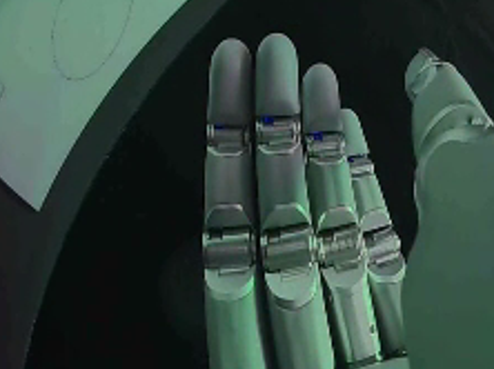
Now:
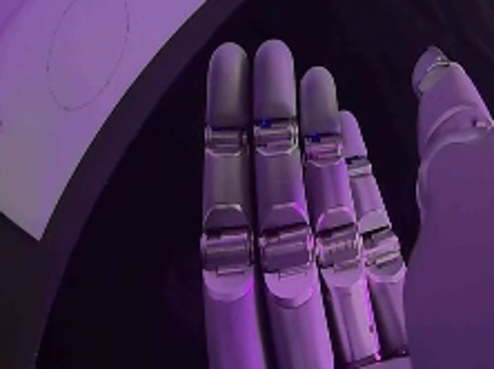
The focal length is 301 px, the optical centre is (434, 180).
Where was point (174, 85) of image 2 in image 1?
[176, 63]
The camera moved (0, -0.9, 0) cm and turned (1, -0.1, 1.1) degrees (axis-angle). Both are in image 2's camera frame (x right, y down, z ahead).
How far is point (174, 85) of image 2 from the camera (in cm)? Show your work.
In image 1: (176, 63)
Lens distortion: too large to triangulate
Depth by eye ≈ 22.8 cm
